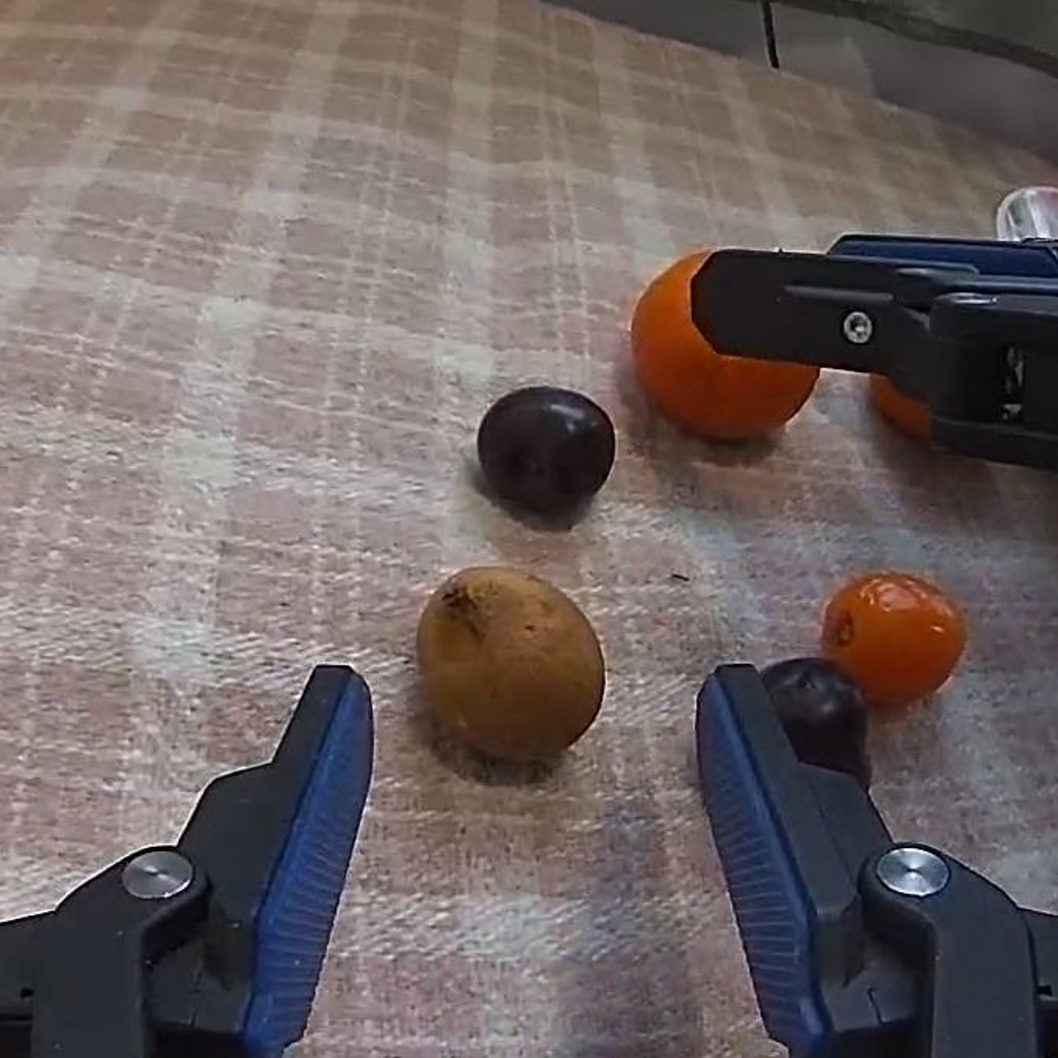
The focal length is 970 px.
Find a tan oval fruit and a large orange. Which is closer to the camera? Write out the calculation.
Tan oval fruit: at (506, 648), depth ~ 13.2 cm
Large orange: at (714, 395), depth ~ 19.0 cm
Depths: 13.2 < 19.0
Answer: tan oval fruit
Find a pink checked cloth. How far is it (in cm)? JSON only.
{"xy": [19, 381], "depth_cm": 15.8}
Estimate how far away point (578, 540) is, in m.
0.177
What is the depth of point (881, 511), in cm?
20.6
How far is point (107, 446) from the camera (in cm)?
15.6
